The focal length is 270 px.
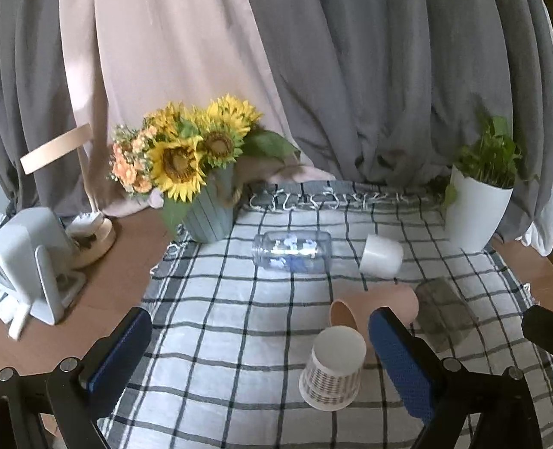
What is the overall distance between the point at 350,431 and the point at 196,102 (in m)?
0.621

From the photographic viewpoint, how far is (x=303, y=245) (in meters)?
0.391

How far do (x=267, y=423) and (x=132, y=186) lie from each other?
361 millimetres

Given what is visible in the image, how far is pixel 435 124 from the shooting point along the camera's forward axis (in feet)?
1.671

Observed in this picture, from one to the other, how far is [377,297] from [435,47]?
1.745 feet

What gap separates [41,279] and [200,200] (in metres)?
0.320

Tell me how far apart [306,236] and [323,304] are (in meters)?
0.105

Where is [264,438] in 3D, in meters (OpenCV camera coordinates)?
(-0.009, 0.228, 0.215)

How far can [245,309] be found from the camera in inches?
14.60

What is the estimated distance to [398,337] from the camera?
8.3 centimetres

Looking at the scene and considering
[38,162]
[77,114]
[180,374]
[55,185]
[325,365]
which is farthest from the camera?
[55,185]

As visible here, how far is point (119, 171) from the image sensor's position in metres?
0.337

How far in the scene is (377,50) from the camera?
418mm

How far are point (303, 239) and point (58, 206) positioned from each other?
782mm

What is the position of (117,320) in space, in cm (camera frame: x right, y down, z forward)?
(-25.9, 15.7, 35.6)

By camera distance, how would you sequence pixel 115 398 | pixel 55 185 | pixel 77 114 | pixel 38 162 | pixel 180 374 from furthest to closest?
1. pixel 55 185
2. pixel 77 114
3. pixel 38 162
4. pixel 180 374
5. pixel 115 398

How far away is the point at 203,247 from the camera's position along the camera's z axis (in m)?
0.504

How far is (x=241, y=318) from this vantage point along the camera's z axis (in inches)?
14.03

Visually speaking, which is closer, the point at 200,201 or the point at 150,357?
the point at 150,357

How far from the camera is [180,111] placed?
15.22 inches

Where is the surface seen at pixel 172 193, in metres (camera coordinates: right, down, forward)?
(-0.153, -0.047, 0.366)

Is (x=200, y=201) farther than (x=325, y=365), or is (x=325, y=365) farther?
(x=200, y=201)
